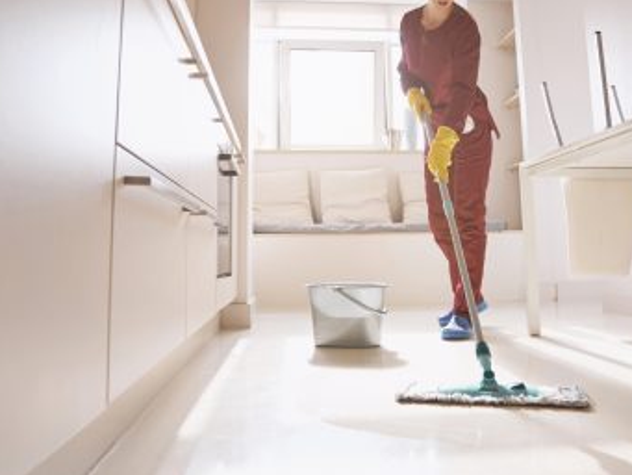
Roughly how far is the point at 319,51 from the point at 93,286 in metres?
4.62

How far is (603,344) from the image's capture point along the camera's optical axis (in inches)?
71.6

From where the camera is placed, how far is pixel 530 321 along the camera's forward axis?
206 cm

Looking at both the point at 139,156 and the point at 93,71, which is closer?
the point at 93,71

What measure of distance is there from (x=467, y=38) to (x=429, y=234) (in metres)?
1.62

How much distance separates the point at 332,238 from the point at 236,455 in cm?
282

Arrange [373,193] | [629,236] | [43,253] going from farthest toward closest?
[373,193] > [629,236] > [43,253]

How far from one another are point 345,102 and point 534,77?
1705 millimetres

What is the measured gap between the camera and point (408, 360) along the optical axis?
64.2 inches

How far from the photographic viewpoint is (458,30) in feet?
7.43

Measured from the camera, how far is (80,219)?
0.58 meters

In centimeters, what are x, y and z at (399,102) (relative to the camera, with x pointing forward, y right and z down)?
(479, 76, -123)

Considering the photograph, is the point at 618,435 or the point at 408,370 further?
the point at 408,370

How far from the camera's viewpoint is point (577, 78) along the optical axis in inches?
148

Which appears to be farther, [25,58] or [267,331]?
[267,331]

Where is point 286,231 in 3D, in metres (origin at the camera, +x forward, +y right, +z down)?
(3.67, -0.19, -0.05)

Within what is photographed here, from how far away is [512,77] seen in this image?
173 inches

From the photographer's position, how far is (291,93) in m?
4.83

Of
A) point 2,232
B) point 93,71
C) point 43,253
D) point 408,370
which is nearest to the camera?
point 2,232

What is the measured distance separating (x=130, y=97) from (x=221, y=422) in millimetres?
611

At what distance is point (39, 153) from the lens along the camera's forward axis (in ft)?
1.58

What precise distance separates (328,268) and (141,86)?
2872 mm

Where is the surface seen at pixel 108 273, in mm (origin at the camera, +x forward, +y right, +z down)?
(683, -252, 41)
